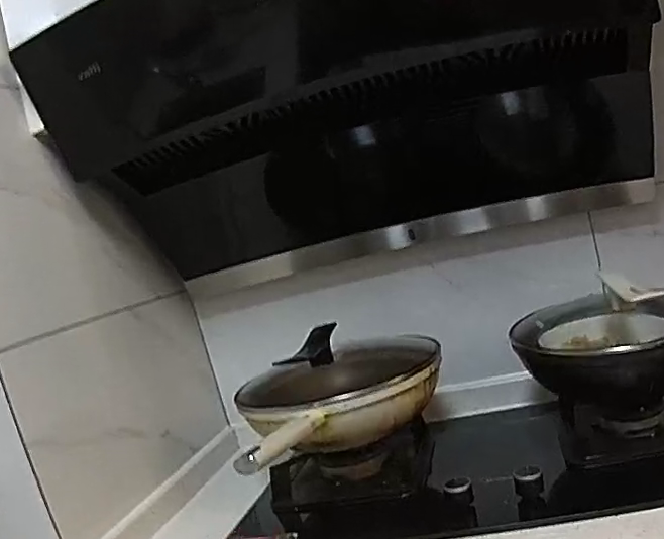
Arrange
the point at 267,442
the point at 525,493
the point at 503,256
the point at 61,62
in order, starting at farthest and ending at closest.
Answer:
the point at 503,256 > the point at 61,62 > the point at 525,493 > the point at 267,442

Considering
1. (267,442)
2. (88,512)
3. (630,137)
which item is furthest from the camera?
(630,137)

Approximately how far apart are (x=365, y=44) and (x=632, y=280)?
2.111 ft

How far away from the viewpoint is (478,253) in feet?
3.718

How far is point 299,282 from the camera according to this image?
1.219 metres

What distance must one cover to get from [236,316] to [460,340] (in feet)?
1.462

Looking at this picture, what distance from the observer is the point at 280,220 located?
3.617ft

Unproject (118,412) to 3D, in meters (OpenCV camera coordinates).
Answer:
(-0.336, 0.218, 0.928)

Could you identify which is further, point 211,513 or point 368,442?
point 211,513

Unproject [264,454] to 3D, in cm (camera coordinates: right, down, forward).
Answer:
(-6.9, 19.2, 63.0)

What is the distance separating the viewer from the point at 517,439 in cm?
93.4

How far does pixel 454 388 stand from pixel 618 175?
501mm

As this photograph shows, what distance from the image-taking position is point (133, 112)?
2.875 ft

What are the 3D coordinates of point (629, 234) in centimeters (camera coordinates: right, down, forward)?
(54.3, -9.0, 106.5)

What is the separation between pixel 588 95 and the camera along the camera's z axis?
903 mm

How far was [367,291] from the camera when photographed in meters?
1.188

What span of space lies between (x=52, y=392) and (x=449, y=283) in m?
0.713

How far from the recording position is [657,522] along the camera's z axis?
593 mm

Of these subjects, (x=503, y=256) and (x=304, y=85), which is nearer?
(x=304, y=85)

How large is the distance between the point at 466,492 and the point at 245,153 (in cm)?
62.1

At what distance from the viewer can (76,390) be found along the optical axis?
33.06 inches

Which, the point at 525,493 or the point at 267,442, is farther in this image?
the point at 525,493

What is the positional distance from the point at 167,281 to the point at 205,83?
47.3 centimetres
